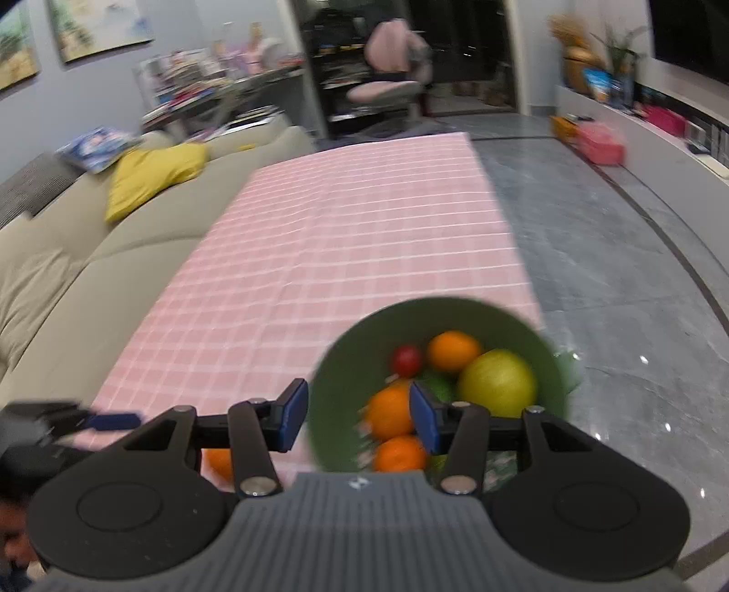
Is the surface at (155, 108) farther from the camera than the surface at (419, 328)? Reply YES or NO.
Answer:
YES.
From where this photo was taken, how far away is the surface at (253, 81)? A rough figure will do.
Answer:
Roughly 1.5 meters.
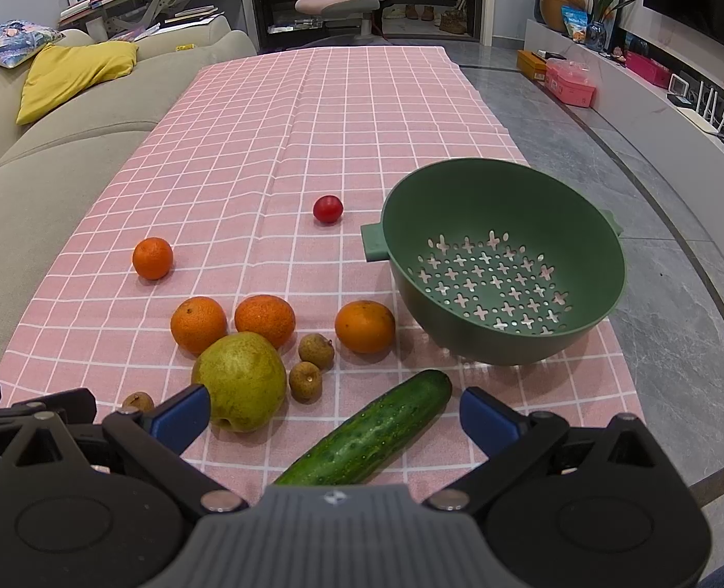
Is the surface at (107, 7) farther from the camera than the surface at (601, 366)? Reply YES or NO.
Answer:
YES.
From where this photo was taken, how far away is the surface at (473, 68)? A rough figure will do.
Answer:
Roughly 2.0 meters.
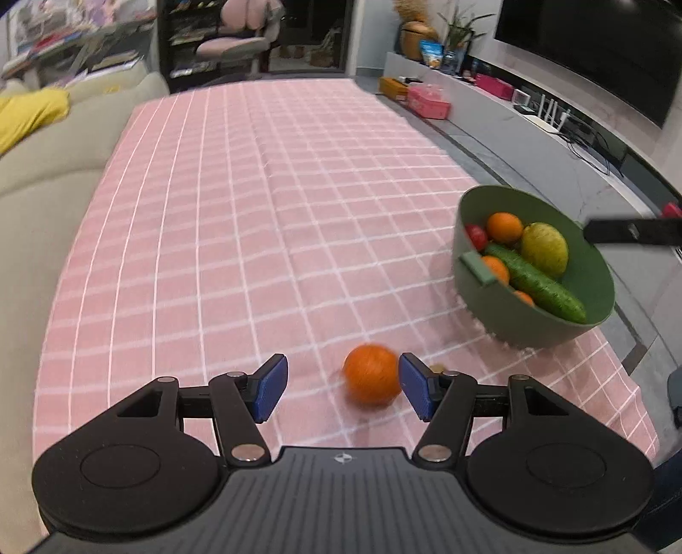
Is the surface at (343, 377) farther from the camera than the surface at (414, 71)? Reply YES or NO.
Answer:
NO.
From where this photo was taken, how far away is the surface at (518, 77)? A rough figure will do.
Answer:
Roughly 1.5 meters.
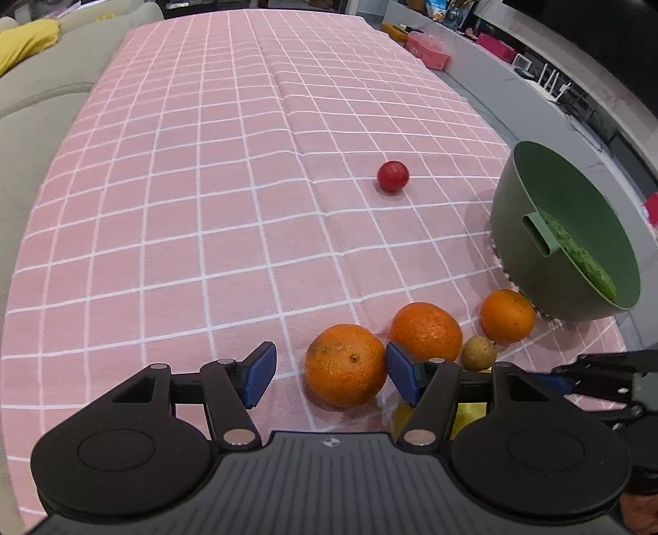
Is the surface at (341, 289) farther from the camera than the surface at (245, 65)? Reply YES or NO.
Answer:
NO.
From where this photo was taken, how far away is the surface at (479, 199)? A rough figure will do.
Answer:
Roughly 0.3 meters.
